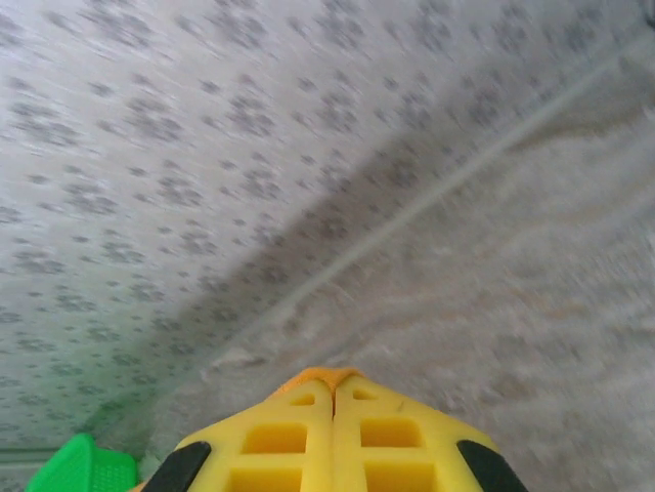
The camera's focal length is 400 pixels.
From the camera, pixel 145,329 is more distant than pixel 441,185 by 10.6 cm.
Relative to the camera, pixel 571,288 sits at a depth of 36.0 cm.
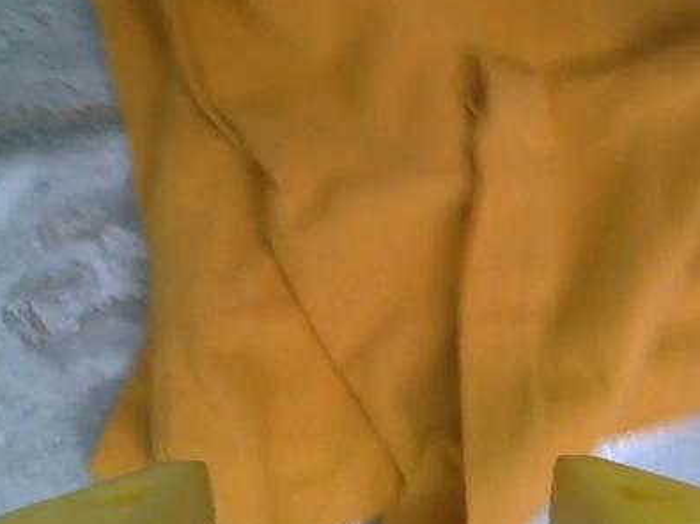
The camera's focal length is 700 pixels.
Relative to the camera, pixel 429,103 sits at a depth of 20.1 cm.
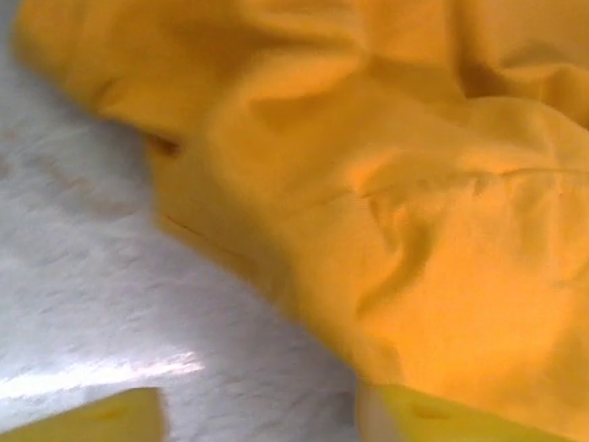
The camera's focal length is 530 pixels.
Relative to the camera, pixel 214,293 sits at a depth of 19.0 cm.
